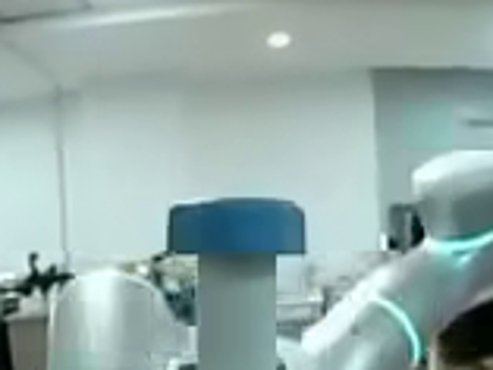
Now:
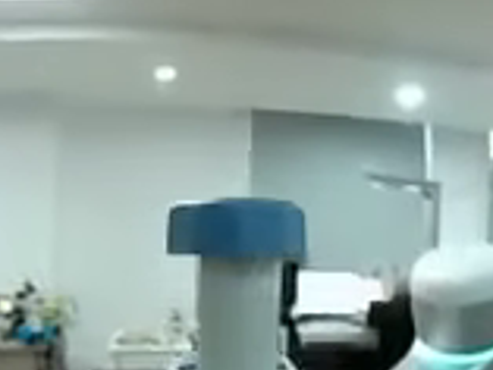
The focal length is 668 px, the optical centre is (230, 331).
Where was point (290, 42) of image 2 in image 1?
out of view
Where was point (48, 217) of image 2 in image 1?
[180, 185]
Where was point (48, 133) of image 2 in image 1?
[173, 105]
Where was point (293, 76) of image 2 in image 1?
[402, 33]
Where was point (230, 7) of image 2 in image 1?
out of view
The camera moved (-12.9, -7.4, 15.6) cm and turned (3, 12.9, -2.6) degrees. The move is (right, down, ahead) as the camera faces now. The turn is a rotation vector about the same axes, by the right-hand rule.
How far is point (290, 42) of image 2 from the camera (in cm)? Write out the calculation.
In image 1: out of view, so can't triangulate
Depth by eye ≈ 371.2 cm
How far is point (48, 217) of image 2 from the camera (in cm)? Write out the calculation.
In image 1: (180, 185)
Lens distortion: too large to triangulate
Depth by eye ≈ 503.8 cm
